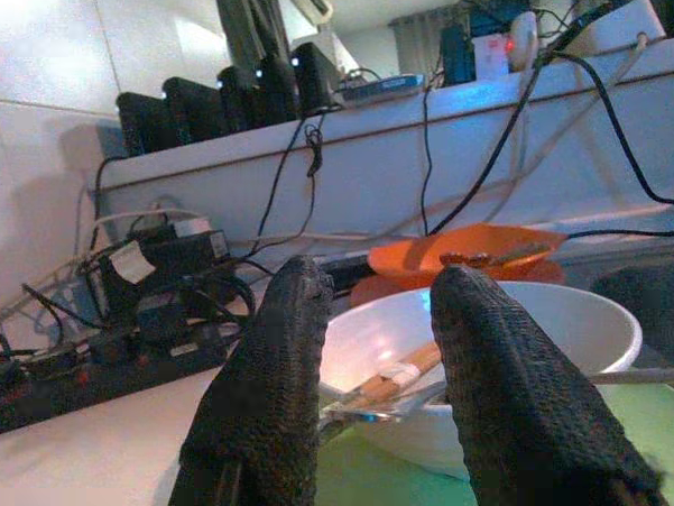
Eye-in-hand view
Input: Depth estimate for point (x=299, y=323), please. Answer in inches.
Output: Around 3.0 in.
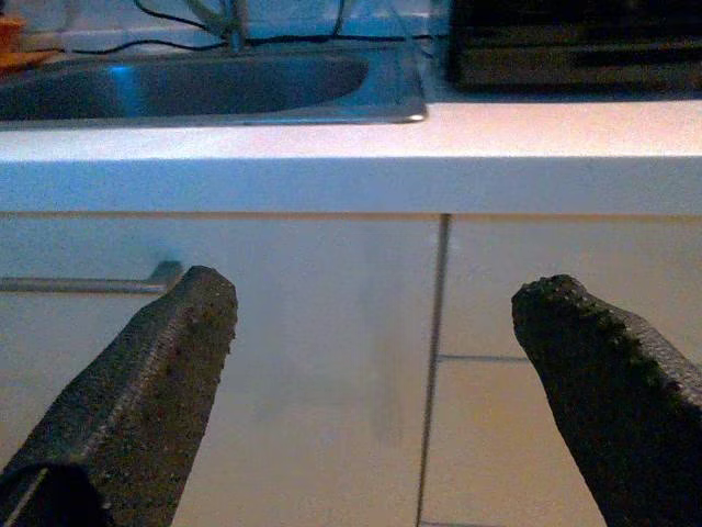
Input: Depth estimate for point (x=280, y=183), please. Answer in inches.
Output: Around 10.3 in.
